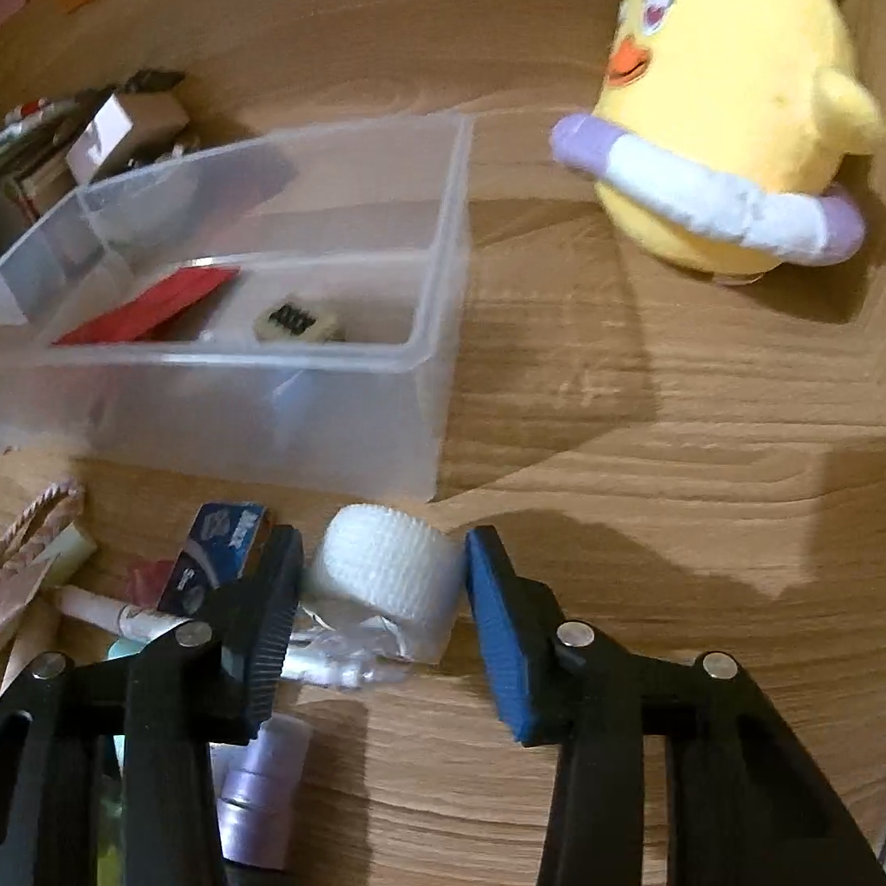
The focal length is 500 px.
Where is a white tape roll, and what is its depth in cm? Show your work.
Location: (377, 558)
Edge pixels: (322, 536), (455, 613)
Apparent span = sqrt((455 - 322)^2 + (613 - 536)^2) = 154 px
Actual span ≈ 3.5 cm
Depth = focal length * actual span / apparent span = 500 * 3.5 / 154 = 11.4 cm
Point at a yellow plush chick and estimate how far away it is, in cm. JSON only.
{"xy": [729, 68], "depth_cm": 11.1}
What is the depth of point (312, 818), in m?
0.105
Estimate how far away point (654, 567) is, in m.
0.132
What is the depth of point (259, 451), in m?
0.158
